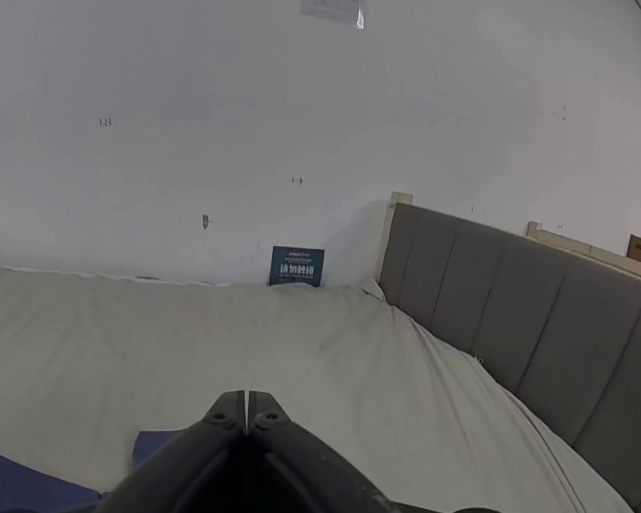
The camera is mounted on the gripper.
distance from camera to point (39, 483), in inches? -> 9 inches
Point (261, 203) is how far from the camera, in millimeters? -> 1021 millimeters
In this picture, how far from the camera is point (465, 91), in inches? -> 46 inches
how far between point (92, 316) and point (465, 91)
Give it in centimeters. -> 144 centimeters
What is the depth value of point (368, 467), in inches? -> 15 inches
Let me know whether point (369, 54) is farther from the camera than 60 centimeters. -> Yes
